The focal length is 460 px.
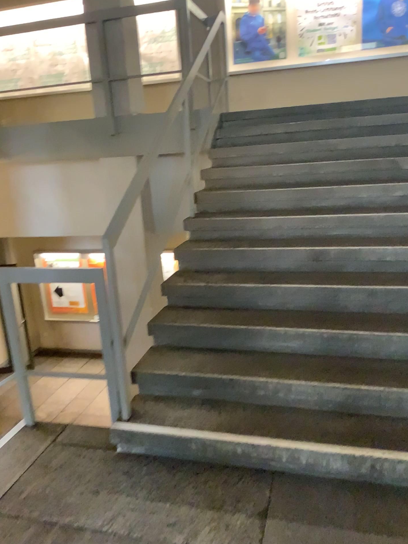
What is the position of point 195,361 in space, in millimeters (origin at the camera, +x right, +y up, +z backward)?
(-48, -497, -2532)

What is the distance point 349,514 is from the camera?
1854 mm

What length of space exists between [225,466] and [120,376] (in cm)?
69

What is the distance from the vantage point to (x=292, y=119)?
415 centimetres

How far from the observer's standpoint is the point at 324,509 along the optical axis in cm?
188

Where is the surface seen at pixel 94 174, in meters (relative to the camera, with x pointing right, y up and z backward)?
(-1.14, 1.01, -4.73)

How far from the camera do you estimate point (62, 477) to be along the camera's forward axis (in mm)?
2165

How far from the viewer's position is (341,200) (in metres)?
3.36

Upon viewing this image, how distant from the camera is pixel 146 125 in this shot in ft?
14.1

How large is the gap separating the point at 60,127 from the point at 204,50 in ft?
5.27

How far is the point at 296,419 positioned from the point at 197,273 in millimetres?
1205

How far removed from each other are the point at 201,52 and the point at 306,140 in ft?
4.77

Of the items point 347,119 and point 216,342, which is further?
point 347,119

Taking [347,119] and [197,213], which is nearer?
[197,213]

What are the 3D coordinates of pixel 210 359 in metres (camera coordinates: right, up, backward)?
(0.04, -0.49, -2.54)

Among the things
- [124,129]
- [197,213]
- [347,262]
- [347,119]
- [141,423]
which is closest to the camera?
[141,423]

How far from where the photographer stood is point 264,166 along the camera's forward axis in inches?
148

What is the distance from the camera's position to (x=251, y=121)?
14.0 feet

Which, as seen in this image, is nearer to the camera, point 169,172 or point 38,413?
point 38,413

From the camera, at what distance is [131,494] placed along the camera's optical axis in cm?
203

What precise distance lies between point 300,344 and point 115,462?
1133mm

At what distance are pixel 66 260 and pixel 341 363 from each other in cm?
152

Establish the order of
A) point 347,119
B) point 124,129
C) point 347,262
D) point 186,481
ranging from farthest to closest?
point 124,129
point 347,119
point 347,262
point 186,481
